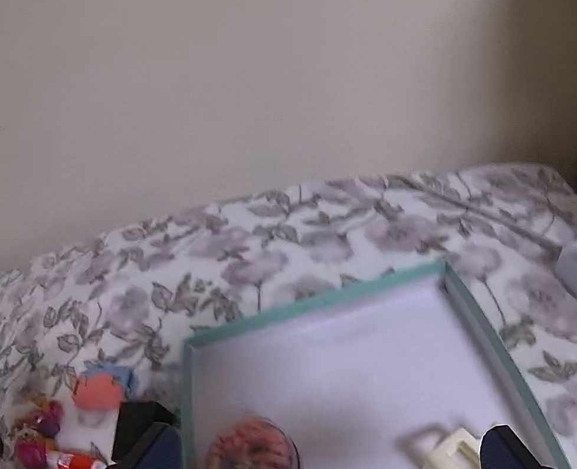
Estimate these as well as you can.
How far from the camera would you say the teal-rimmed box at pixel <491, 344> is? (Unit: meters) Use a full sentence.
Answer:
The z-distance from the camera to the teal-rimmed box at pixel <491, 344> is 0.223 meters.
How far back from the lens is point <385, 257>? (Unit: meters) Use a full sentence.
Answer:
The estimated depth of point <385, 257> from the camera is 0.346 meters.
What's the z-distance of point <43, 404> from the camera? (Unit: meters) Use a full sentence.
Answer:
In this image, the depth of point <43, 404> is roughly 0.282 meters.
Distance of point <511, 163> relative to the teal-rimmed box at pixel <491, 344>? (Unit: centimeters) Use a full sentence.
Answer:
As the crow flies, the teal-rimmed box at pixel <491, 344> to point <511, 163> is 35.4 centimeters.
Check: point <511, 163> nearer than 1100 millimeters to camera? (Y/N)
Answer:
Y
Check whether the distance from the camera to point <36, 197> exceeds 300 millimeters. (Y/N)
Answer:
Y
